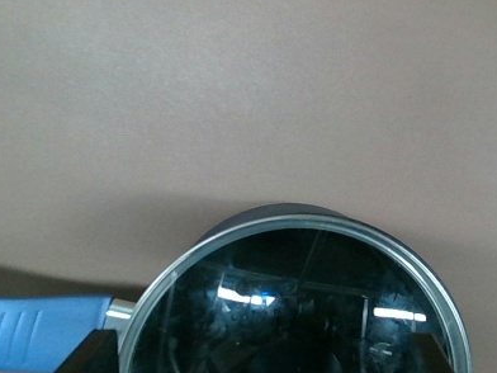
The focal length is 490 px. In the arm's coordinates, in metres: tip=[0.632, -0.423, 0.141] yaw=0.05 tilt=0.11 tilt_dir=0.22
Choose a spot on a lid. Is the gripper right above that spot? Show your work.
Lid: pixel (292, 334)
Going straight down, the gripper lands at: (259, 290)
Error right in the image ≈ 0.013 m
Error up in the image ≈ -0.019 m
Image right, in the arm's axes = (cos(yaw), sin(yaw)) = (cos(0.05), sin(0.05)) = (0.999, 0.050)
Image up, in the arm's axes = (-sin(yaw), cos(yaw)) = (-0.050, 0.999)
Move = error right · image right + error up · image up = 0.013 · (0.999, 0.050) + (-0.019) · (-0.050, 0.999) = (0.014, -0.018) m
Target = tip + move = (0.632, -0.423) + (0.014, -0.018) = (0.646, -0.441) m
Length of the move = √(0.014² + (-0.018)²) = 0.023 m
Lined up (within 0.02 m)? 0.023 ≥ 0.02, so no
